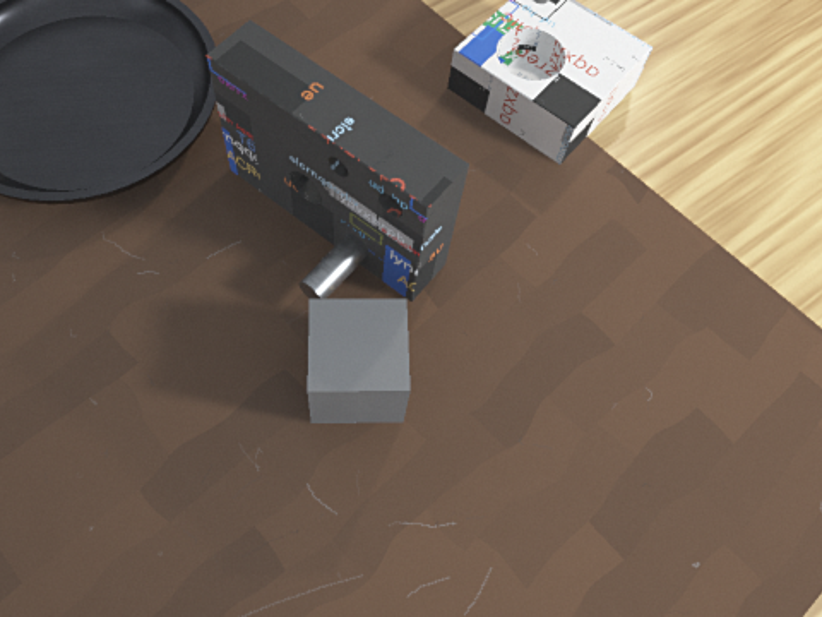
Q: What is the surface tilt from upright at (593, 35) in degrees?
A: 90 degrees
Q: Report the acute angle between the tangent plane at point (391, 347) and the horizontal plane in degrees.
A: 0 degrees
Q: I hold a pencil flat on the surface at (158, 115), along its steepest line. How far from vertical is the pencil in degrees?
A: 90 degrees
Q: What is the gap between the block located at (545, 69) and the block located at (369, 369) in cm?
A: 12.5 cm
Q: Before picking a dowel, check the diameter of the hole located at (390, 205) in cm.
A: 1.2 cm
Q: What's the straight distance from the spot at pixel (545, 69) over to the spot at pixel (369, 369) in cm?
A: 19.8 cm
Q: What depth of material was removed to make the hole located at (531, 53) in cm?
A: 1.5 cm
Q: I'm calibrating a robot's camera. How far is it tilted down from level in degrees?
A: 64 degrees
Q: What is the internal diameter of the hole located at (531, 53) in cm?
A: 3.4 cm
